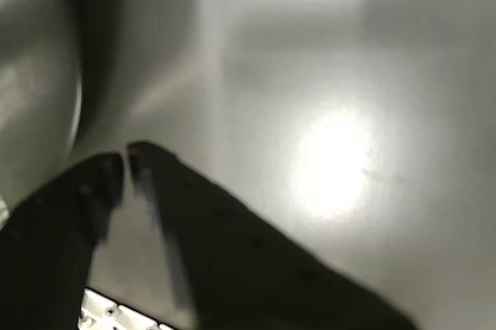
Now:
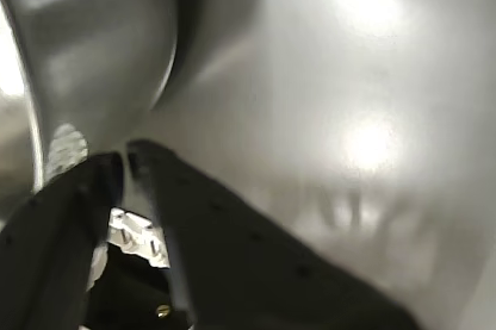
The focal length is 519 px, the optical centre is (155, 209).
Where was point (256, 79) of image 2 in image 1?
[192, 132]
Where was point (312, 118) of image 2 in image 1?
[269, 186]
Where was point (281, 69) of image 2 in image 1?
[225, 121]
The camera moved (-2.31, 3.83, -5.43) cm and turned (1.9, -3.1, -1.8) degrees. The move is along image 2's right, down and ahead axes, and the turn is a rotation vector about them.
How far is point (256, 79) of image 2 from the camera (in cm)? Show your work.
In image 1: (192, 132)
Lens distortion: too large to triangulate
Depth ~ 21.7 cm
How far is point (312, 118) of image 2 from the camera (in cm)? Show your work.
In image 1: (269, 186)
Lens distortion: too large to triangulate
Depth ~ 21.0 cm
